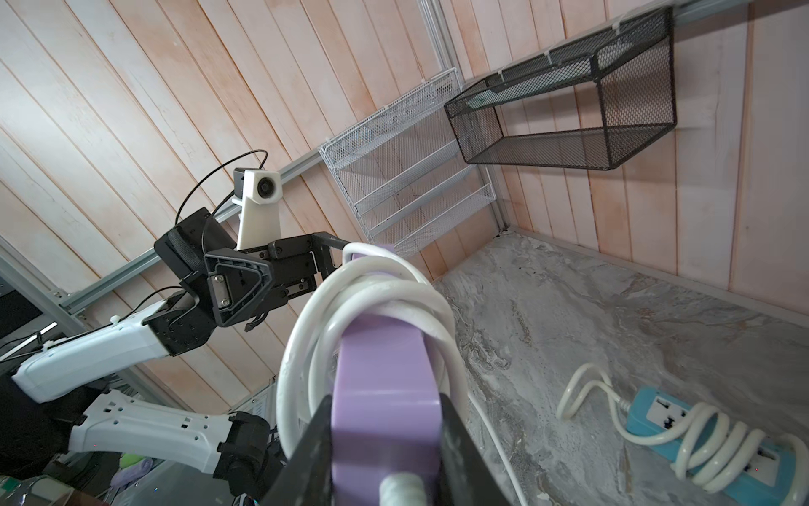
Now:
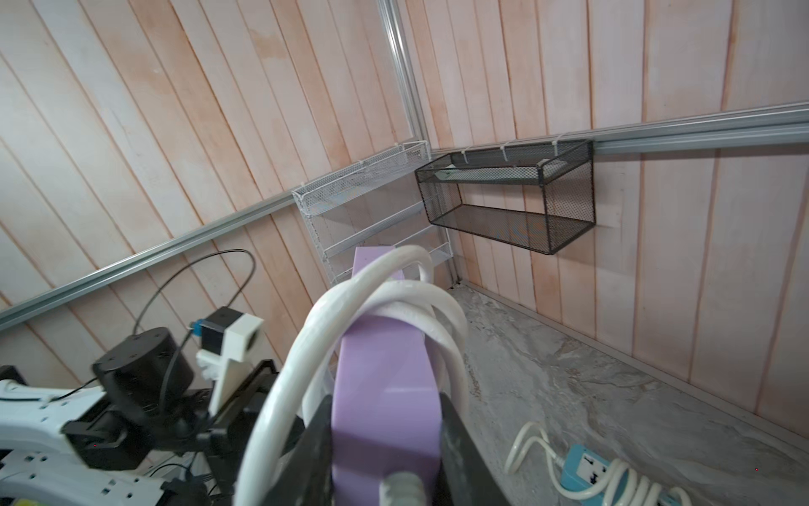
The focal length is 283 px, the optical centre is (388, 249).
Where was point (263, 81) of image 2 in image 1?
[276, 34]
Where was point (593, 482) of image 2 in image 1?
[668, 427]
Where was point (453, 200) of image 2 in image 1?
[493, 134]
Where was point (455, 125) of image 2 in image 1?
[489, 42]
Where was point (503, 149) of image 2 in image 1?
[548, 55]
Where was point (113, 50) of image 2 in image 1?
[135, 28]
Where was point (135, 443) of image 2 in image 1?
moved
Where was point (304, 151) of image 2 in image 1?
[327, 104]
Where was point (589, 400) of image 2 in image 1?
[666, 341]
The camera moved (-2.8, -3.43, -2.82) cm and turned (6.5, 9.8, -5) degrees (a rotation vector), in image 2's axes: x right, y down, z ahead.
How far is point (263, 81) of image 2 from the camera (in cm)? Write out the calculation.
Match in image 1: (276, 34)
Lens distortion: small, but non-square pixels can throw off triangulation
Estimated depth ~ 63.9 cm
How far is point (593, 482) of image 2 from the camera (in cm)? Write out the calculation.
Match in image 1: (668, 427)
Lens distortion: small, but non-square pixels can throw off triangulation
Estimated depth ~ 34.4 cm
